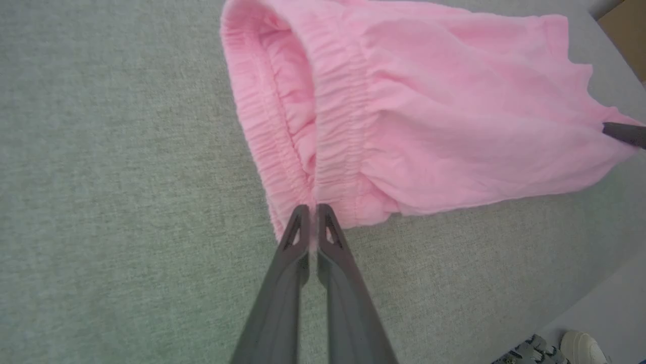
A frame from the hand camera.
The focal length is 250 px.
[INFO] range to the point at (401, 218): 6 inches.
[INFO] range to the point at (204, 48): 5 inches.
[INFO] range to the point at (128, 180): 4 inches.
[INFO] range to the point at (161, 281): 4 inches.
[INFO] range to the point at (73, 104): 4 inches.
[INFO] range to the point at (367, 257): 5 inches.
